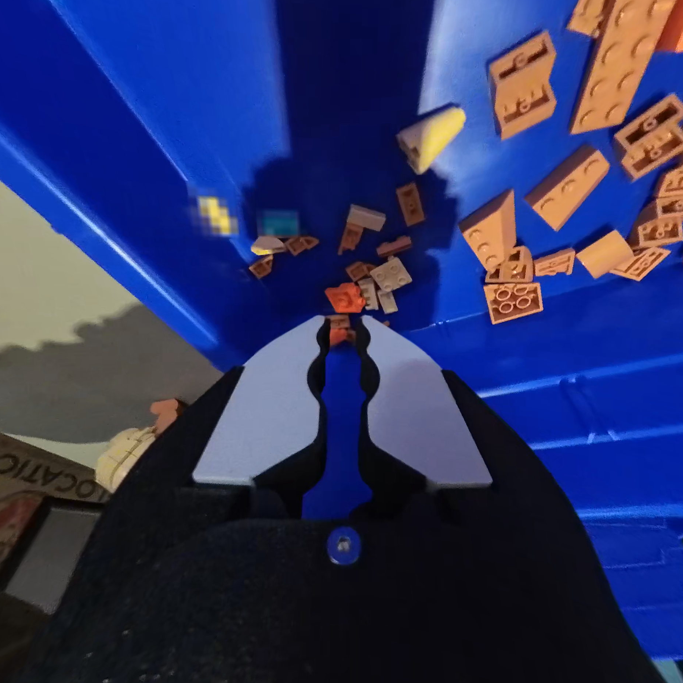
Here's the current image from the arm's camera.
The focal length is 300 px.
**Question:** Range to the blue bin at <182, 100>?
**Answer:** Its depth is about 106 mm.

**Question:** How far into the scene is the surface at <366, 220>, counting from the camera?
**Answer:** Roughly 129 mm from the viewpoint.

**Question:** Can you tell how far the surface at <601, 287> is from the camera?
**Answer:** Depth: 148 mm.

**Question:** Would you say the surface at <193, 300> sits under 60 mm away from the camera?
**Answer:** nope

